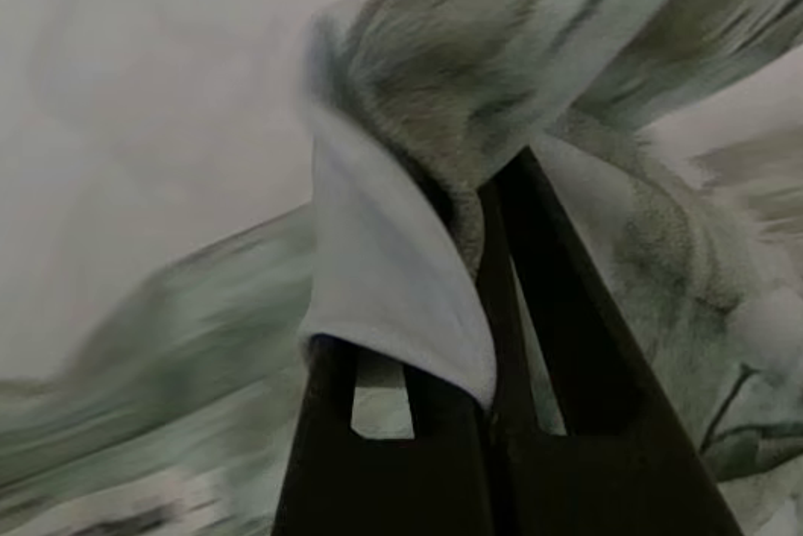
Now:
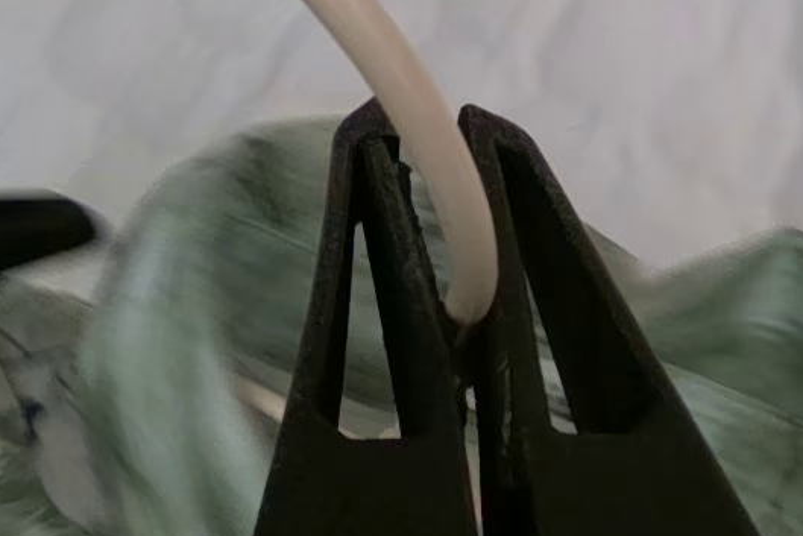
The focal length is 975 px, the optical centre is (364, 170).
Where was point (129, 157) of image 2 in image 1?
[120, 186]
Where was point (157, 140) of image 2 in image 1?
[144, 166]
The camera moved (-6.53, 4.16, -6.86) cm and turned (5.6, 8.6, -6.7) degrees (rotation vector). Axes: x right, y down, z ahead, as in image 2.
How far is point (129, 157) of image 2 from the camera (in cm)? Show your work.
Same point in image 1: (120, 186)
Lens distortion: small
With the camera's turn undone = (120, 186) rotated by (-5.6, -8.6, 6.7) degrees = (-50, 246)
Shift in x = -50 - 129 = -179 px
Pixels from centre = -50 - 364 = -414 px
Depth = (focal length * move right - pixels from centre * move ahead) / shift = (975 * (-6.53) - (-414) * (-6.86)) / (-179) = (-6366.75 - 2840.04) / (-179) = -9206.79 / (-179) = 51.4 cm
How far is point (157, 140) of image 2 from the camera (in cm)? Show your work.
Same point in image 1: (144, 166)
Lens distortion: small
With the camera's turn undone = (144, 166) rotated by (-5.6, -8.6, 6.7) degrees = (-21, 228)
Shift in x = -21 - 157 = -178 px
Pixels from centre = -21 - 364 = -385 px
Depth = (focal length * move right - pixels from centre * move ahead) / shift = (975 * (-6.53) - (-385) * (-6.86)) / (-178) = (-6366.75 - 2641.1) / (-178) = -9007.85 / (-178) = 50.6 cm
